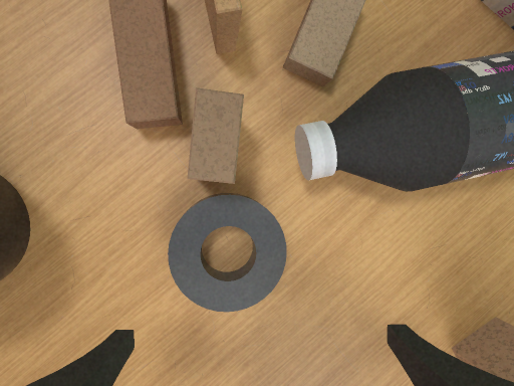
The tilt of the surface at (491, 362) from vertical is 0°.
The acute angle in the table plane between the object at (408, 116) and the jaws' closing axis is 10°.
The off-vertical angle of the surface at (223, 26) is 0°.
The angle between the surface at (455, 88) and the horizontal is 28°.
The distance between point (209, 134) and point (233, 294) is 0.097m.
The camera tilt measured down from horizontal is 82°.
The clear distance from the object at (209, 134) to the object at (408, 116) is 0.032m.
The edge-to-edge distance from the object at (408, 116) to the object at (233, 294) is 0.028m.
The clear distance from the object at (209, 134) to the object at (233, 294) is 0.007m.
